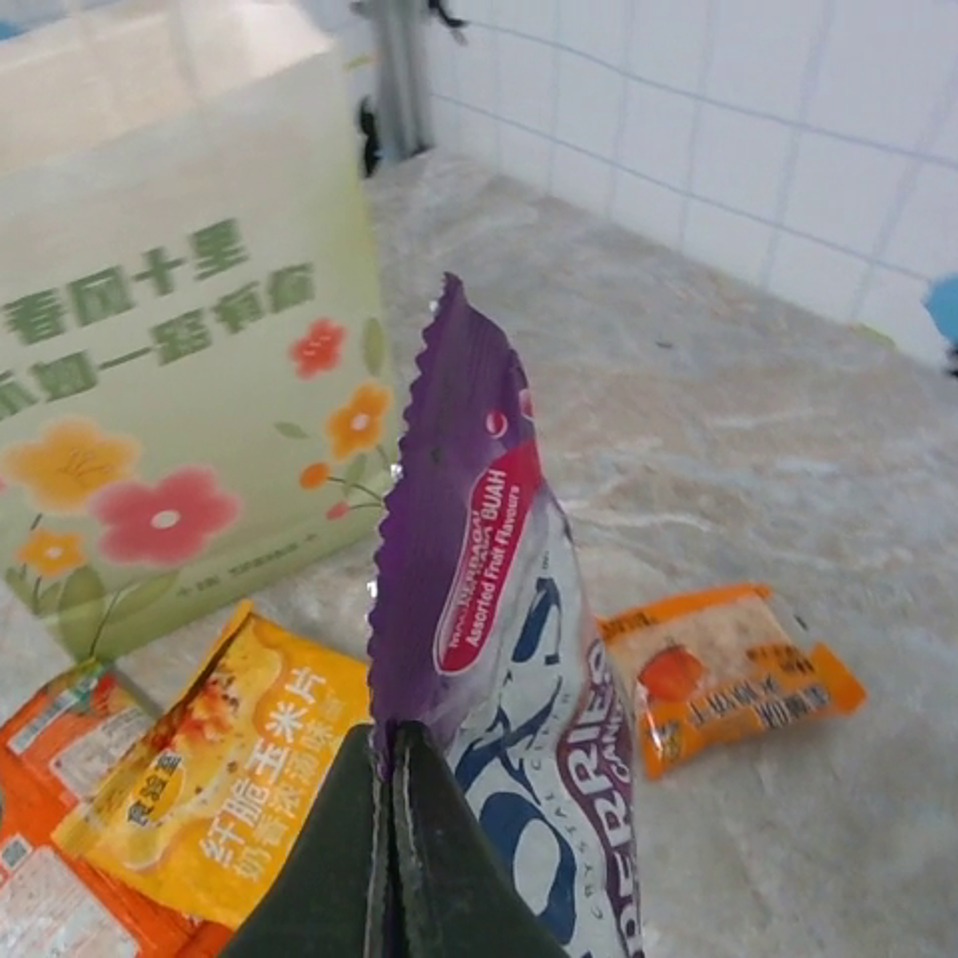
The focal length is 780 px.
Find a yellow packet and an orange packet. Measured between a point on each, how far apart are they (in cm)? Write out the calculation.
Yellow packet: at (194, 823), depth ≈ 32.2 cm
Orange packet: at (709, 663), depth ≈ 34.8 cm
Difference in the image plane ≈ 23.3 cm
Depth difference = 34.8 - 32.2 = 2.6 cm
Distance = √(difference in the image plane² + depth difference²) = √(23.3² + 2.6²) = 23.4 cm
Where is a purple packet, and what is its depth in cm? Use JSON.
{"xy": [487, 653], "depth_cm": 11.2}
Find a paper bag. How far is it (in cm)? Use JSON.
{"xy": [74, 248], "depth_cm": 25.7}
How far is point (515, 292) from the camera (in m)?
0.601
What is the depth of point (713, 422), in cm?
47.9
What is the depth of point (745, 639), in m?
0.356
